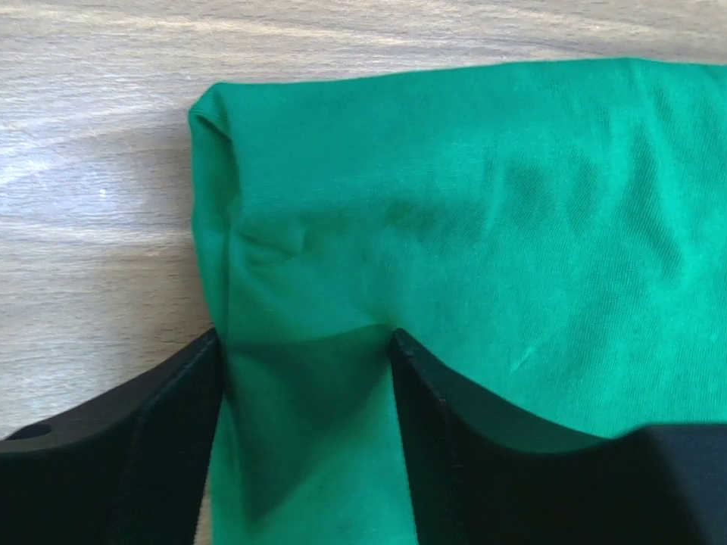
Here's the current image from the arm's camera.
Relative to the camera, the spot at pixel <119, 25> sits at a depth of 12.7cm.
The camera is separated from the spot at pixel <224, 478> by 13.8cm.
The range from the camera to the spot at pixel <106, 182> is 13.3cm.
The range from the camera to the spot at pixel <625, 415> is 16.2cm.
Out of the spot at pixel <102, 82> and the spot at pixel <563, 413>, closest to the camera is the spot at pixel <102, 82>.
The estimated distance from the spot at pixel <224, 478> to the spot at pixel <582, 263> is 12.4cm.
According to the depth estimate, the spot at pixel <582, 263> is 15.3cm from the camera.
